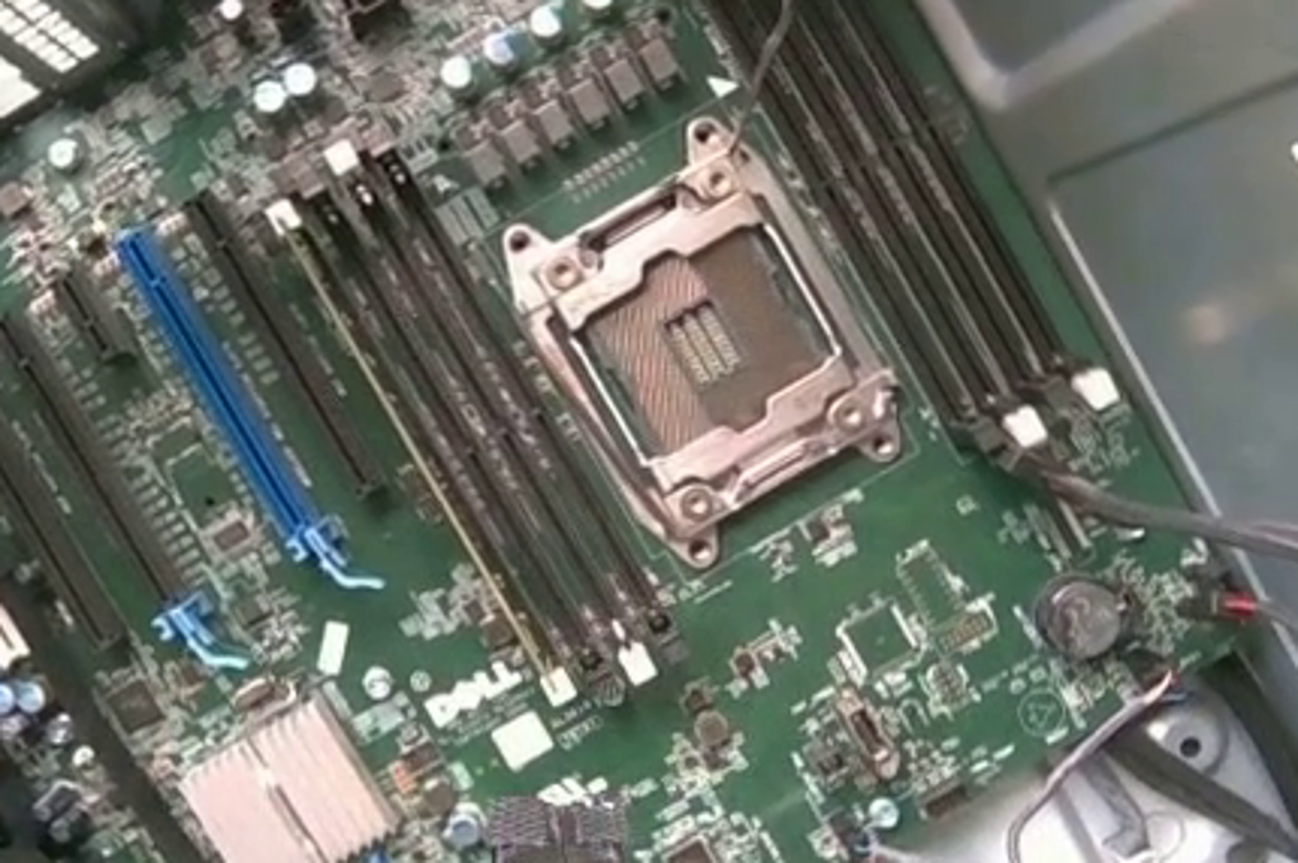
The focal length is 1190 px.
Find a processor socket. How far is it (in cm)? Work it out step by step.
Position in the image: (689, 318)
Opposite edges: (624, 206), (784, 483)
Apparent span = sqrt((784 - 624)^2 + (483 - 206)^2) = 320 px
True span ≈ 8.4 cm
Depth = focal length * true span / apparent span = 1190 * 8.4 / 320 = 31.2 cm
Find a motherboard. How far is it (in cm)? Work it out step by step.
Position in the image: (496, 378)
Opposite edges: (5, 744), (985, 148)
Apparent span = sqrt((985 - 5)^2 + (744 - 148)^2) = 1147 px
True span ≈ 30.7 cm
Depth = focal length * true span / apparent span = 1190 * 30.7 / 1147 = 31.9 cm
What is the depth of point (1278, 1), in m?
0.20
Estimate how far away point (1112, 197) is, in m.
0.28
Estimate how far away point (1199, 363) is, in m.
0.28
